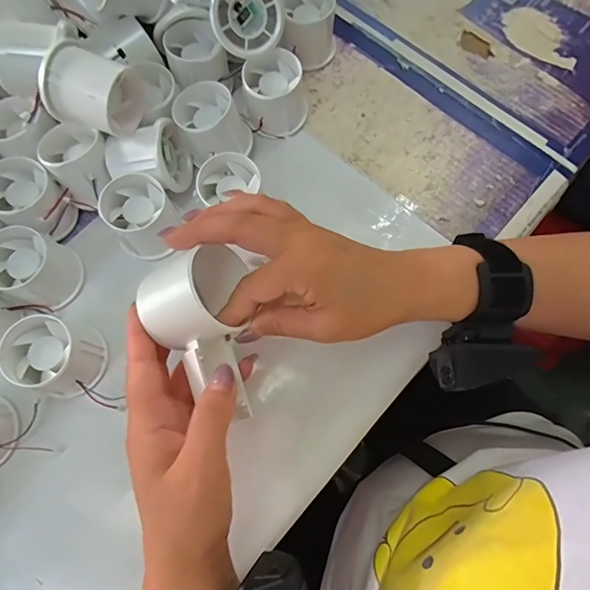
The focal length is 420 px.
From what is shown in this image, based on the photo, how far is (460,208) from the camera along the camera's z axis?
14.50 inches

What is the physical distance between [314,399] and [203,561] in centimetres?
13.5

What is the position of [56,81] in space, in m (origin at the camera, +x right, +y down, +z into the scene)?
(-0.165, -0.148, 0.288)

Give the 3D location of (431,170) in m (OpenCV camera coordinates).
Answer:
(0.126, -0.114, 0.381)

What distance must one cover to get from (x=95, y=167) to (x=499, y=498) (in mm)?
369

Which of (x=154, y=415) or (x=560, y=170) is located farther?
(x=560, y=170)

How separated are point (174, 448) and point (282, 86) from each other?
30.0cm

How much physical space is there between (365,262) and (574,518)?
0.514ft

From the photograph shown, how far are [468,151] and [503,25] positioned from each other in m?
0.162

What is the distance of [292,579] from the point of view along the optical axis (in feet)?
0.714

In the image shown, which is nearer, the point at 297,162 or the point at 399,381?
the point at 399,381

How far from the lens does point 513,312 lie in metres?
0.263

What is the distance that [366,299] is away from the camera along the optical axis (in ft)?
0.793

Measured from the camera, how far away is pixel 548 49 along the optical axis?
0.419 metres

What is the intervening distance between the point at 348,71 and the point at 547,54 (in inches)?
7.94

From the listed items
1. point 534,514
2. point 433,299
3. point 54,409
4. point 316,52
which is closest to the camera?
point 534,514

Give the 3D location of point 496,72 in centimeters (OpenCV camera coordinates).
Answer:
(19.8, -21.8, 40.7)

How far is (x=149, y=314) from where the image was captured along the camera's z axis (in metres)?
0.255

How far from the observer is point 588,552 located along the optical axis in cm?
18.0

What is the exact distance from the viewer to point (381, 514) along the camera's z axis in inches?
14.21

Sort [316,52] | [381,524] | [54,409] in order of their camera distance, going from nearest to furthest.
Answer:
[54,409], [381,524], [316,52]

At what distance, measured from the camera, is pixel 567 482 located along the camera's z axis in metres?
0.208

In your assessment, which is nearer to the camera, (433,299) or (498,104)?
(433,299)
